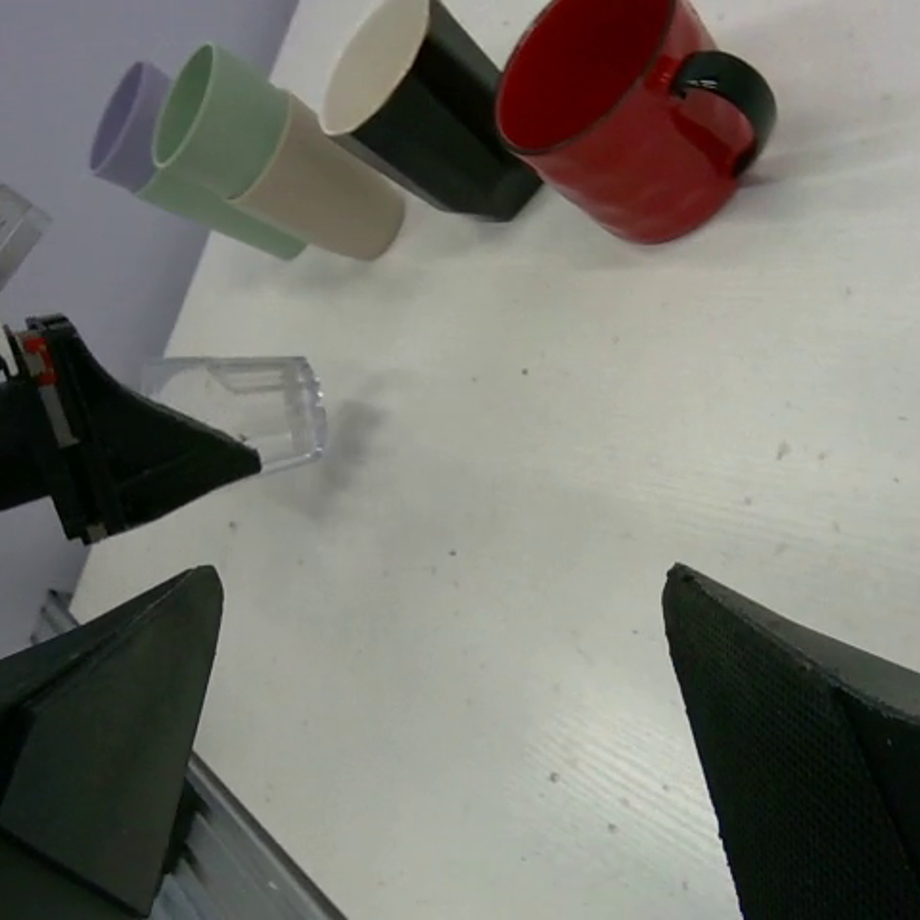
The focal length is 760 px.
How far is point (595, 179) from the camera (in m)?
0.313
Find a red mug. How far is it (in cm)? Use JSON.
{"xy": [641, 119], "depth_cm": 28.5}
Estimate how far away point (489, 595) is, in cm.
36.5
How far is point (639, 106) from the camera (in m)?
0.280
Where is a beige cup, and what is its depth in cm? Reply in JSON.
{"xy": [317, 192], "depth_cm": 46.6}
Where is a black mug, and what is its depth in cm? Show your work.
Position in the image: (414, 85)
Endpoints: (396, 182), (486, 55)
Apparent size = sqrt((486 - 396)^2 + (182 - 55)^2) = 156 px
Real size ≈ 7.6 cm
Depth = focal length * real size / apparent size = 760 * 7.6 / 156 = 37.0 cm
